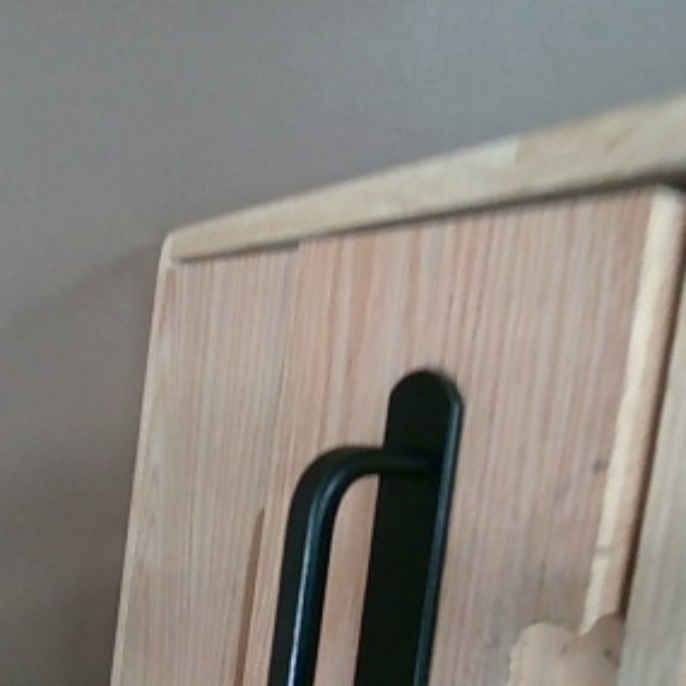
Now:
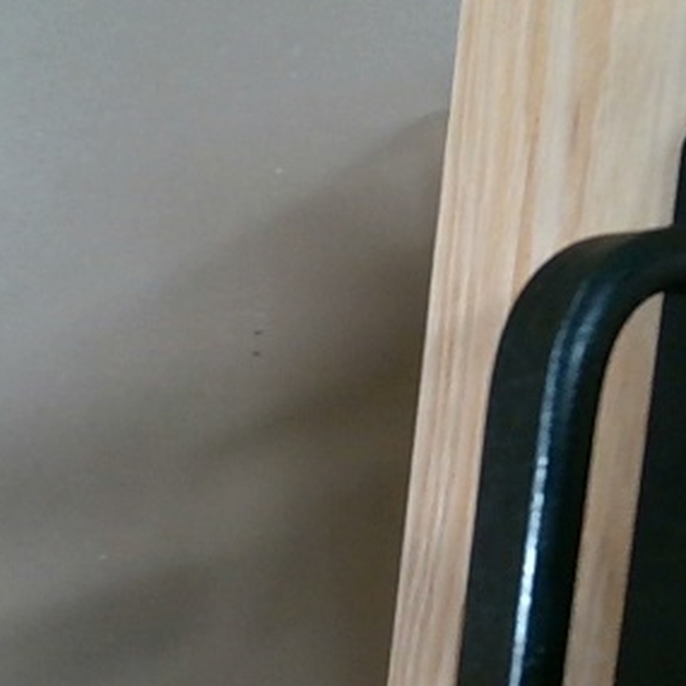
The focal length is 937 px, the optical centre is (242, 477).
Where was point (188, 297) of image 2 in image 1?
out of view
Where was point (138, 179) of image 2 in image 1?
out of view
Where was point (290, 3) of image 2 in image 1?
[23, 159]
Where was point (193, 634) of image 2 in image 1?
out of view
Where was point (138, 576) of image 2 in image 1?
out of view
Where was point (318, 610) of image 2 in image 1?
[45, 639]
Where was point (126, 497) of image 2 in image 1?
out of view
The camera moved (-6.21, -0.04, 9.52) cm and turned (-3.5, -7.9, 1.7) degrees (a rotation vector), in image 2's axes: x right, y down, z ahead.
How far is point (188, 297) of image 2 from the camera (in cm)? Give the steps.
Same point in image 1: out of view, so can't triangulate
Depth by eye ≈ 33.9 cm
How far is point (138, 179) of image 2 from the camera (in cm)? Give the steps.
Same point in image 1: out of view, so can't triangulate
Depth by eye ≈ 32.5 cm
